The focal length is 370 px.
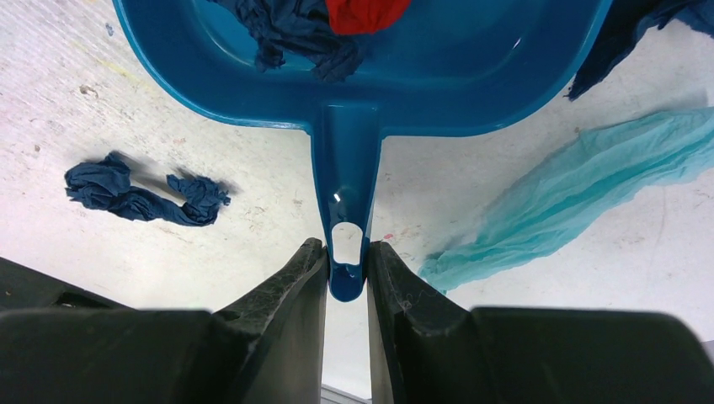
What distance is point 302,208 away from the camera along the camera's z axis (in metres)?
0.19

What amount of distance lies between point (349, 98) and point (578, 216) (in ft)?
0.36

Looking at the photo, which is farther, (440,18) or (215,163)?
(215,163)

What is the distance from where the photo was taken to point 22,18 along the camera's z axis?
4.71 inches

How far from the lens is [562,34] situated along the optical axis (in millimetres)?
94

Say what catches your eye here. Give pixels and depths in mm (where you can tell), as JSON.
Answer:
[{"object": "red scrap", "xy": [366, 13]}, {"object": "light-blue strip", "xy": [581, 199], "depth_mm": 149}, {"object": "dark blue scrap", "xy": [143, 195], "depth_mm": 165}]

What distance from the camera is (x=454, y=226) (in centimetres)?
19.2

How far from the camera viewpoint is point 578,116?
139 mm

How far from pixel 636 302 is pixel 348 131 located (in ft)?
0.82

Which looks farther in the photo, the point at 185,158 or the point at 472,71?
the point at 185,158

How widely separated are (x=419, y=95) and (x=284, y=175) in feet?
0.26

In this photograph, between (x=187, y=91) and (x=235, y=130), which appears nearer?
(x=187, y=91)

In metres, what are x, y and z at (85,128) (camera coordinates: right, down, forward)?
(-0.114, -0.031, 0.153)

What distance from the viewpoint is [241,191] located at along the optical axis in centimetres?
17.9

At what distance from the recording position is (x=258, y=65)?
11.2 cm

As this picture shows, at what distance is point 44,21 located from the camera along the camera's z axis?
0.12 m

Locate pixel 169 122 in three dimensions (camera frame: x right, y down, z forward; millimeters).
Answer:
(-76, -32, 149)

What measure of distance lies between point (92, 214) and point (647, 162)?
260 millimetres
